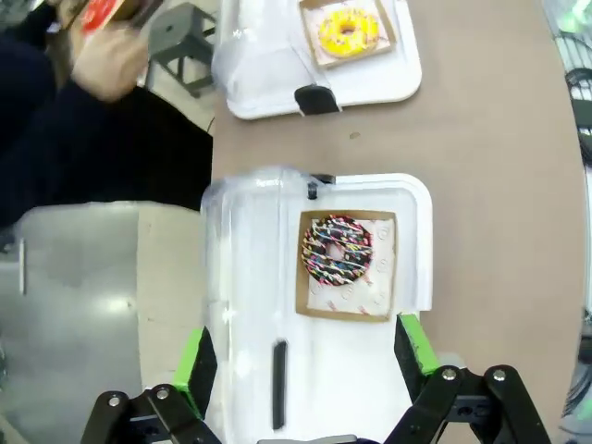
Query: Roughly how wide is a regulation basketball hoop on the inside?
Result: A regulation basketball hoop is about 46 cm (18 inches) across on the inside.
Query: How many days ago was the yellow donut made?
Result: I can't tell from the photo when the yellow donut was made.
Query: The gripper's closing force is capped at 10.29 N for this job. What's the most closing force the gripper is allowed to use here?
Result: The closing force is capped at 10.29 N.
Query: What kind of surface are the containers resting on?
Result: A plain brownish tabletop
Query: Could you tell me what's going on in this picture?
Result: A gripper with black and green fingers hovers over a white container holding a sprinkled donut in a small box, with another boxed donut further away and a person in dark clothes off to the side.
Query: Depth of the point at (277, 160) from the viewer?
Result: 50.7 centimeters
